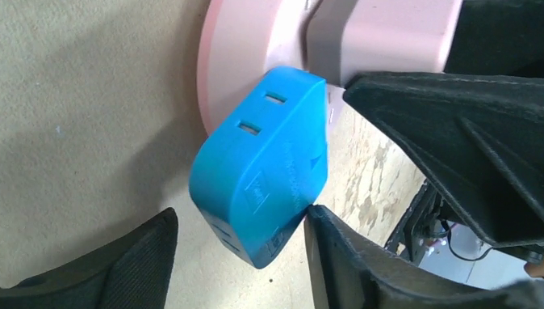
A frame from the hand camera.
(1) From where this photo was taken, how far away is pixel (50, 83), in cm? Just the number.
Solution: 10.9
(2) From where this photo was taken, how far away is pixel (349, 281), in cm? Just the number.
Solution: 9.1
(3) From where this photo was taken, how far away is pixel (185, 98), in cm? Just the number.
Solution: 14.8
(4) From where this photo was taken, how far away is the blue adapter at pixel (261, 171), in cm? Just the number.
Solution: 9.4
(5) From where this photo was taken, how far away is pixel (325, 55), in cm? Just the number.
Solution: 11.8
